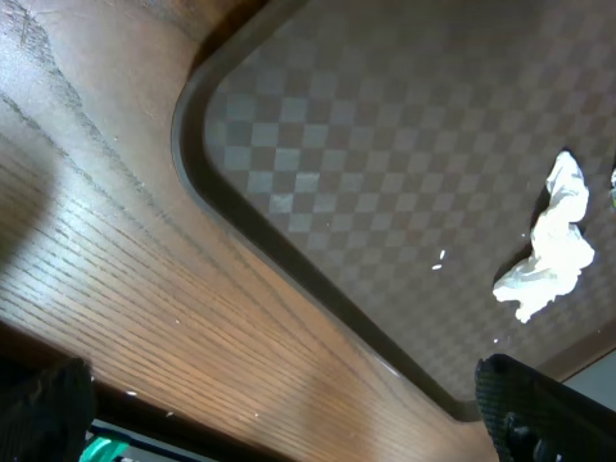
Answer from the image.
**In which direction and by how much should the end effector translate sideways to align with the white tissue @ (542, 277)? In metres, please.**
Right 0.180 metres.

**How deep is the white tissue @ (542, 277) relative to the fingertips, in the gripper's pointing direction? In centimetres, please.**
17.2 centimetres.

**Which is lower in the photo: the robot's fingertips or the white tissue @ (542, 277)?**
The robot's fingertips.

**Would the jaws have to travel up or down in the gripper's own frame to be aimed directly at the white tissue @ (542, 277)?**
Down.

